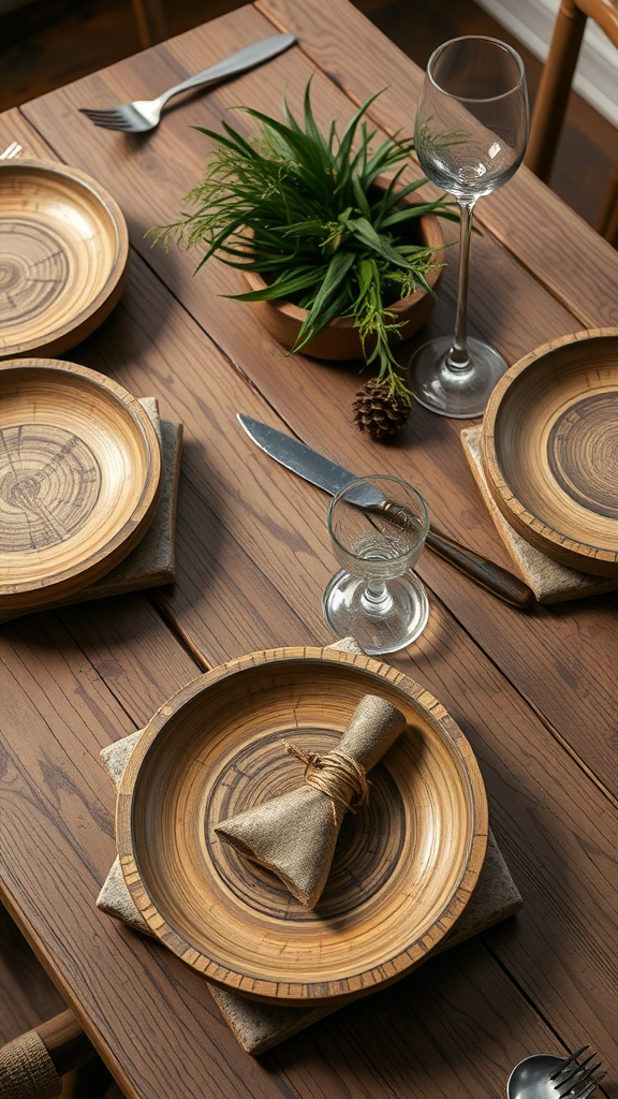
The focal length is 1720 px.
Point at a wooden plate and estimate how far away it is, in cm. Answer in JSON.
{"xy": [373, 846], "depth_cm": 97.6}
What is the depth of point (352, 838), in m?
0.978
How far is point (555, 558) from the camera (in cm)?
107.6
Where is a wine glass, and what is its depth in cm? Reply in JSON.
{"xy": [466, 171], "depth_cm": 108.4}
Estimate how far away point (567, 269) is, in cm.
123.0
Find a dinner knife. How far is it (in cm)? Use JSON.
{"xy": [342, 478], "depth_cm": 112.5}
